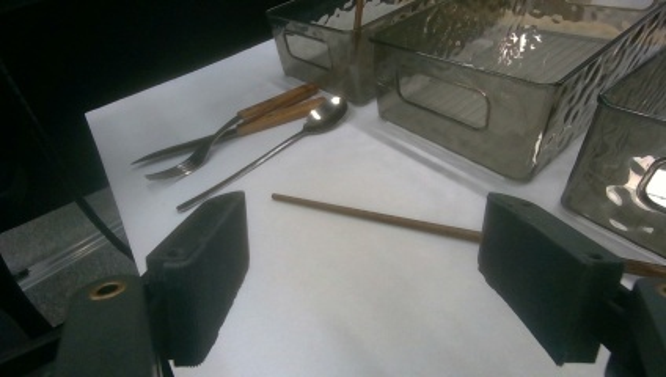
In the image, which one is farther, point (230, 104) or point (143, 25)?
point (143, 25)

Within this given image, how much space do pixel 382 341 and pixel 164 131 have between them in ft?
1.086

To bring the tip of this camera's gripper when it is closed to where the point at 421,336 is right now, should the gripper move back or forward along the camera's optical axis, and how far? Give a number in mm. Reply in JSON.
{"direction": "forward", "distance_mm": 64}

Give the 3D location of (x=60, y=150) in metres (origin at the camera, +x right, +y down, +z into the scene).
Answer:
(-0.899, -0.128, 1.119)

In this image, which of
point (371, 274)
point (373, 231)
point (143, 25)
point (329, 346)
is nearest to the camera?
point (329, 346)

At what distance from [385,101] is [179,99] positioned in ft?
0.911

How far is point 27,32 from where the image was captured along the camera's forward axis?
90.5cm

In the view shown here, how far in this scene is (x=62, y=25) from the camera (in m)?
0.922

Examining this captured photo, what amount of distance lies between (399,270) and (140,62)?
3.624ft

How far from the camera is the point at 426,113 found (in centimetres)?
27.4

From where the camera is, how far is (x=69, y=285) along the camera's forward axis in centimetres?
109.6

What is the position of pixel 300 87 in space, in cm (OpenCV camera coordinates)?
(-3.5, -11.3, 38.1)

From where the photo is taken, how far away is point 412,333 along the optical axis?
0.178 m

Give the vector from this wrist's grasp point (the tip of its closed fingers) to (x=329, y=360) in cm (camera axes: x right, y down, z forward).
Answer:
(-1.1, 8.2, 6.3)

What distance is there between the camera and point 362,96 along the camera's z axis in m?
0.345

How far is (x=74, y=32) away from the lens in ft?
3.082

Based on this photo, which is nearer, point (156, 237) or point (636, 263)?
point (636, 263)

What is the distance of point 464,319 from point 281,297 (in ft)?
0.340

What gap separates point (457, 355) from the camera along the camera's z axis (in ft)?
0.548

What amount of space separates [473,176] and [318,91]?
0.209m

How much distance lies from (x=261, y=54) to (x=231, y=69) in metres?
0.055

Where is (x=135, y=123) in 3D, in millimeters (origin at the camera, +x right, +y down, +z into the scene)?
(-235, -78, 407)

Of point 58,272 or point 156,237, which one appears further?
point 58,272

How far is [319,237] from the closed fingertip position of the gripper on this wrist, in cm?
12.7

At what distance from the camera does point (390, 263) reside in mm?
212

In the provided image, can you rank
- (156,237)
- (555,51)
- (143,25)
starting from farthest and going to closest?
(143,25)
(555,51)
(156,237)

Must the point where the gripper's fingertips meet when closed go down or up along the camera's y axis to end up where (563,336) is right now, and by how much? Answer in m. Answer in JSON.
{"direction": "down", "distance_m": 0.024}
